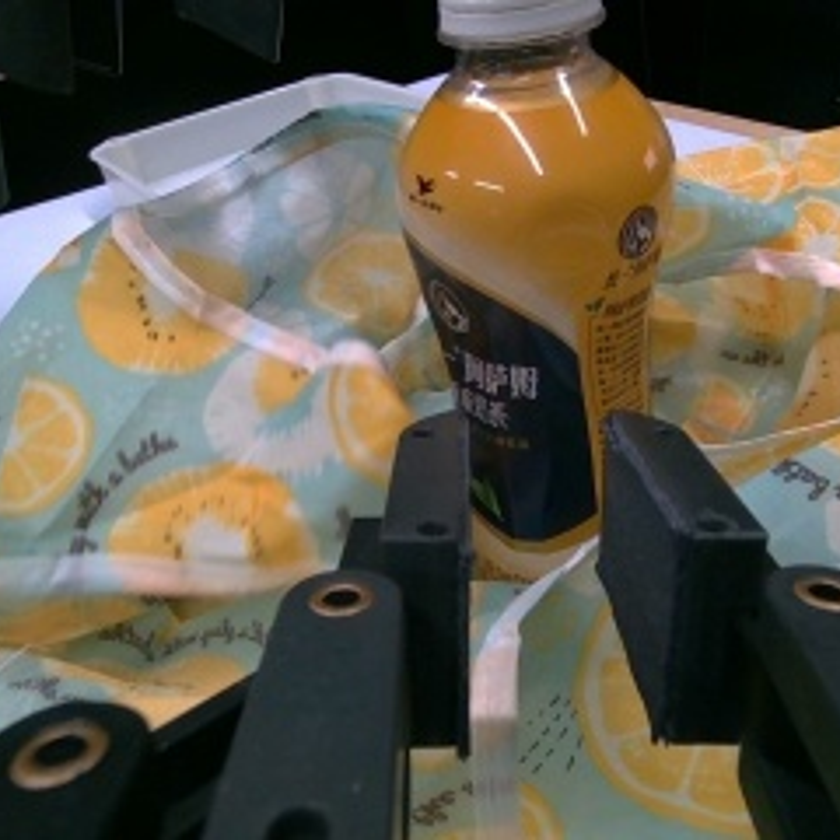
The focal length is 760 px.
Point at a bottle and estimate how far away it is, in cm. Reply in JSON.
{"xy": [537, 152], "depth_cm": 14.0}
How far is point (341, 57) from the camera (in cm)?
138.4
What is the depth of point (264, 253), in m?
0.238
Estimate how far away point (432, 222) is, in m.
0.150
